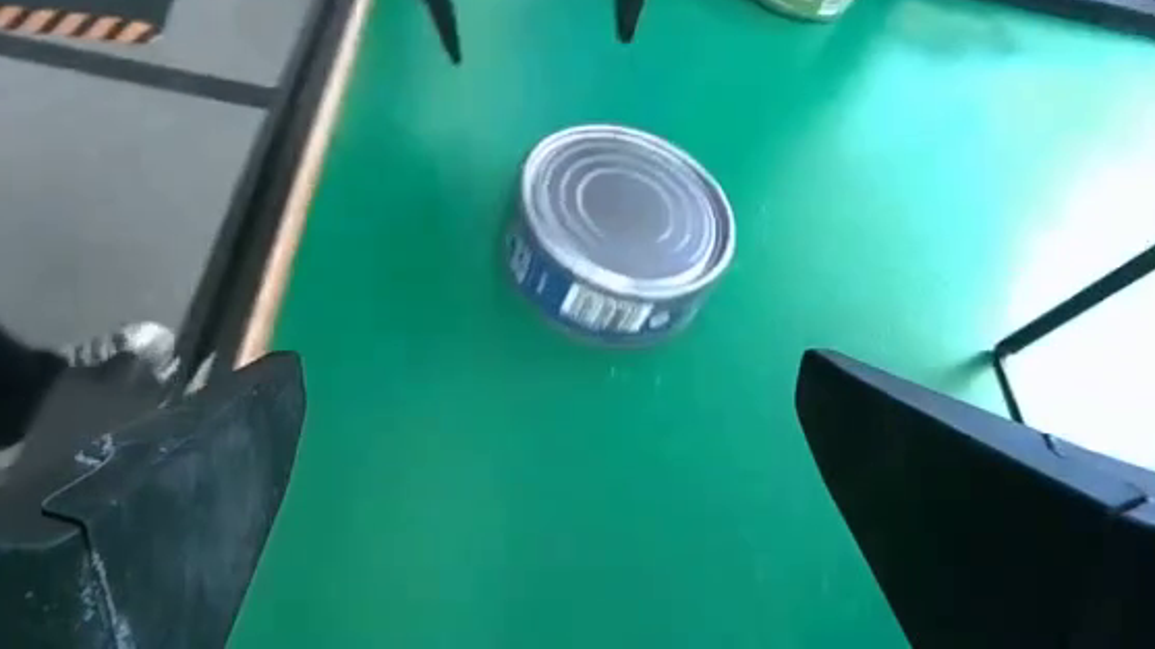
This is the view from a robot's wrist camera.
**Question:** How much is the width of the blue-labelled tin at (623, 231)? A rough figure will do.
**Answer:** 0.08 metres

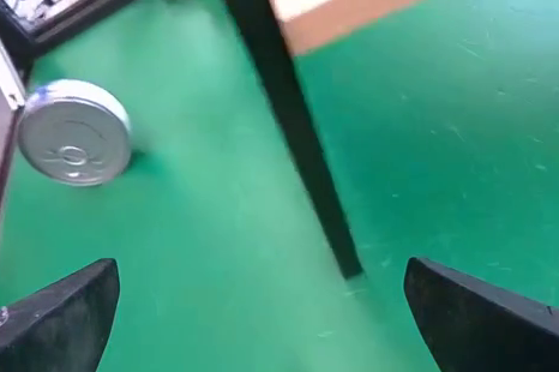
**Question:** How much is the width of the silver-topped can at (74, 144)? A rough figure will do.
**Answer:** 0.08 metres

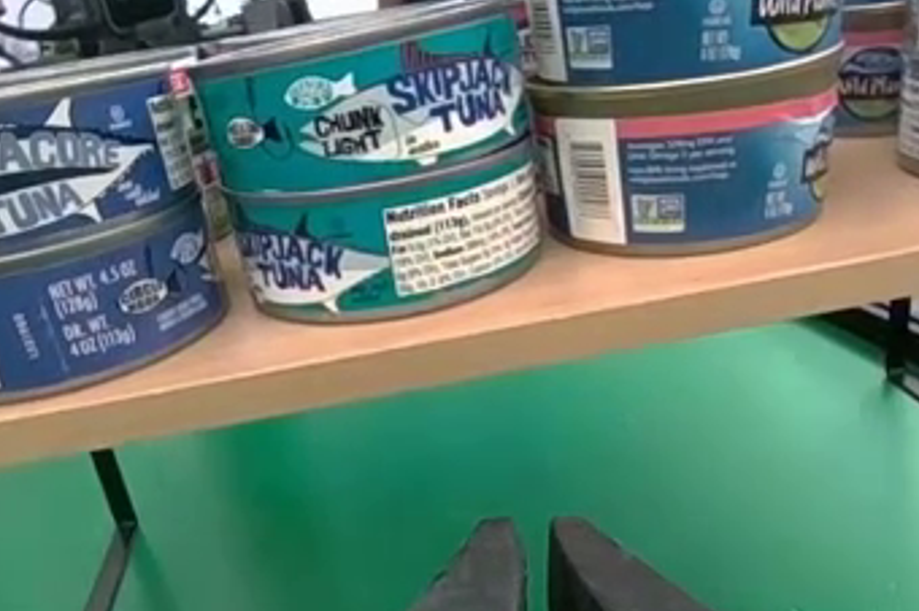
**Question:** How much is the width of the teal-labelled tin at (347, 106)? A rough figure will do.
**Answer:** 0.03 metres

